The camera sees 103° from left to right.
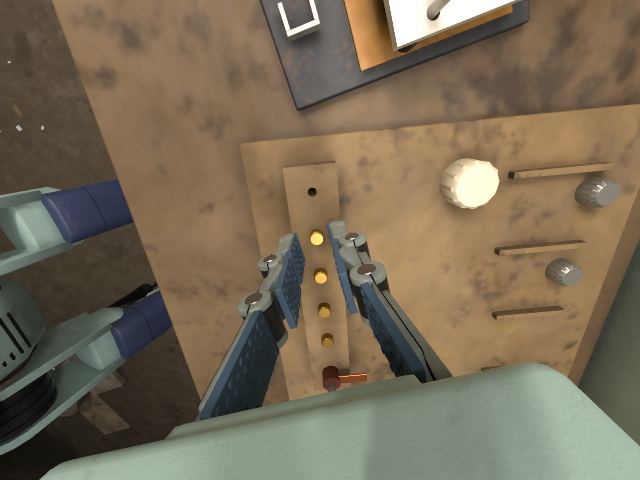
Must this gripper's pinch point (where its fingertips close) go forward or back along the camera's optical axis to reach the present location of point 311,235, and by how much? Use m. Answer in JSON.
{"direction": "forward", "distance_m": 0.031}

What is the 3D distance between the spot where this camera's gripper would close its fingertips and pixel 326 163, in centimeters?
7.0

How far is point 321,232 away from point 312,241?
0.010m

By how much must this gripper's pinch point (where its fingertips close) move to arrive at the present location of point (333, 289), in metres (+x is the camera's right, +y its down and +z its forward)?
(0.015, 0.035, 0.059)

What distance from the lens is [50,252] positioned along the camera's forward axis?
396 millimetres

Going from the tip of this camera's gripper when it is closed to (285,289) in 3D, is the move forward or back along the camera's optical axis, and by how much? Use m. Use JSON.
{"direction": "back", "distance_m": 0.048}

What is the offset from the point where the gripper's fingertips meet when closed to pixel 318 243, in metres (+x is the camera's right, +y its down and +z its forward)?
(0.001, -0.007, 0.033)

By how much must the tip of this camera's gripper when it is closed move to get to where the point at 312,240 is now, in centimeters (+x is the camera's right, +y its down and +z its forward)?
(-0.3, -0.9, 3.2)

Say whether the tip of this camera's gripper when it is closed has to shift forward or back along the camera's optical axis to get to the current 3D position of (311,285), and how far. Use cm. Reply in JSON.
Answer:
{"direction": "forward", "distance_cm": 5.7}

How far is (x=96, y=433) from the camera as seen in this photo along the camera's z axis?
1634mm

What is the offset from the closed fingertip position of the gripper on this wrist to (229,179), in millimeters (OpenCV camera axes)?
(-76, -63, 52)

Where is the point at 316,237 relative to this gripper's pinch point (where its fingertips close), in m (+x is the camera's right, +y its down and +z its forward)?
(0.000, -0.012, 0.031)

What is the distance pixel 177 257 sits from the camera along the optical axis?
24.8 cm

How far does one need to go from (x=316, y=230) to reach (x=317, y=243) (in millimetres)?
10

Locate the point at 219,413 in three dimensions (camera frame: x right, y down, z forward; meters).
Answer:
(-0.028, 0.048, 0.071)

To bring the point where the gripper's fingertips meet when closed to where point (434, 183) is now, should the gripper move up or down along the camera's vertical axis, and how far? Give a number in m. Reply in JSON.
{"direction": "up", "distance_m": 0.058}

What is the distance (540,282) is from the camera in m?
0.256

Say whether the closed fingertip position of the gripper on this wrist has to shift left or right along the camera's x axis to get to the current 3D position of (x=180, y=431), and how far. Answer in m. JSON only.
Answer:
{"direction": "left", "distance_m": 0.026}

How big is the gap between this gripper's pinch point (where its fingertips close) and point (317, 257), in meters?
0.047
